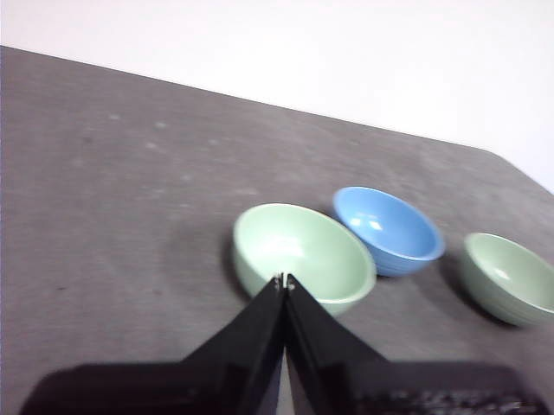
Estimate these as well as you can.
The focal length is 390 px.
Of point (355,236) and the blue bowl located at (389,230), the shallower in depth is point (355,236).
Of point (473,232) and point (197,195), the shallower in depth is point (197,195).
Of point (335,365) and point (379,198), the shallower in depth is point (335,365).
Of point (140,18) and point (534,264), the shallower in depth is point (534,264).
